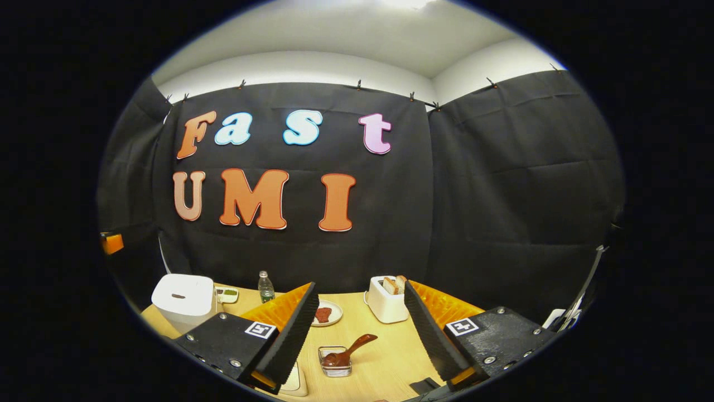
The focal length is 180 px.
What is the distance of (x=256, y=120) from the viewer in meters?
0.729

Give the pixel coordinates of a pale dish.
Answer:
(293, 379)

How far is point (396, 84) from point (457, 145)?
3.270ft

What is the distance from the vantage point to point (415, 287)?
0.128 m

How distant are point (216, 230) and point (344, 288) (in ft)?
2.488

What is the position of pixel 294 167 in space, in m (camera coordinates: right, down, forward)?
(-0.308, -0.200, 0.792)

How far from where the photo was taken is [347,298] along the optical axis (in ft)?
2.431

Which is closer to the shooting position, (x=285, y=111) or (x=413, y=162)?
(x=285, y=111)

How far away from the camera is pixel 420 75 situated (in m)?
1.486

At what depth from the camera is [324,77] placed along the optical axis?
95.1 cm

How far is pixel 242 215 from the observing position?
719 millimetres

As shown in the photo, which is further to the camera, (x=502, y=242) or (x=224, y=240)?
(x=224, y=240)

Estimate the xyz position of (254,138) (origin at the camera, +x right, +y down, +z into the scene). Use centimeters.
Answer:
(-52.9, -38.4, 73.2)

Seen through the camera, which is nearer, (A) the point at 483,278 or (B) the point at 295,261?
(A) the point at 483,278

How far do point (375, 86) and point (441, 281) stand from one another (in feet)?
5.097

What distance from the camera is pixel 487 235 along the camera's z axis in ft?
2.110

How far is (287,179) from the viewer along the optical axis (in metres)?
0.781

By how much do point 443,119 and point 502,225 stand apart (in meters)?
0.812
